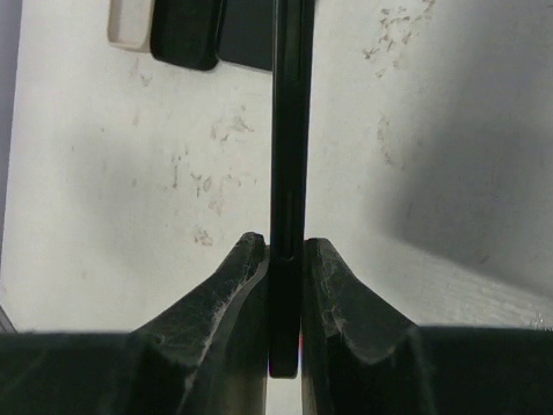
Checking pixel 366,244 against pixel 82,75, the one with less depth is pixel 366,244.
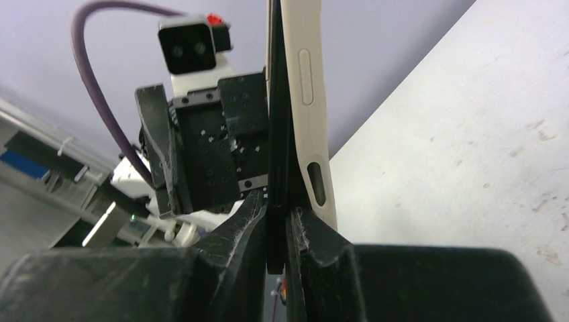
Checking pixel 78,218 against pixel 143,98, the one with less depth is pixel 143,98.
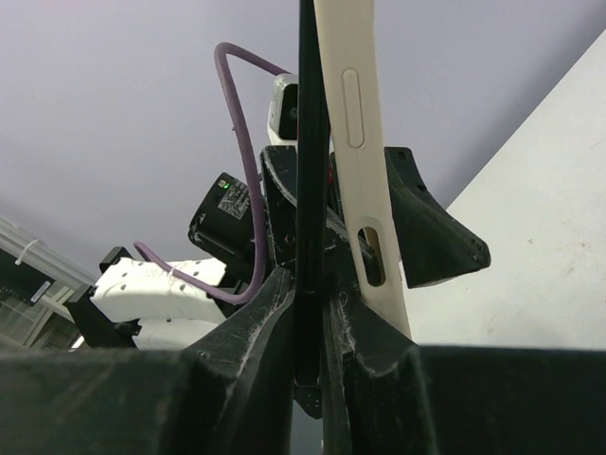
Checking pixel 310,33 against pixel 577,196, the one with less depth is pixel 310,33.
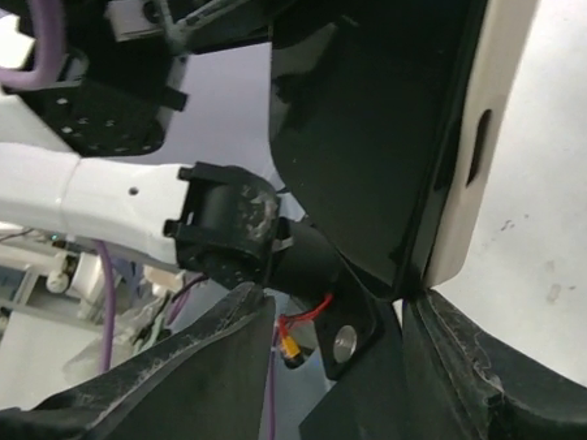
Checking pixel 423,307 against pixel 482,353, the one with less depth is pixel 482,353.
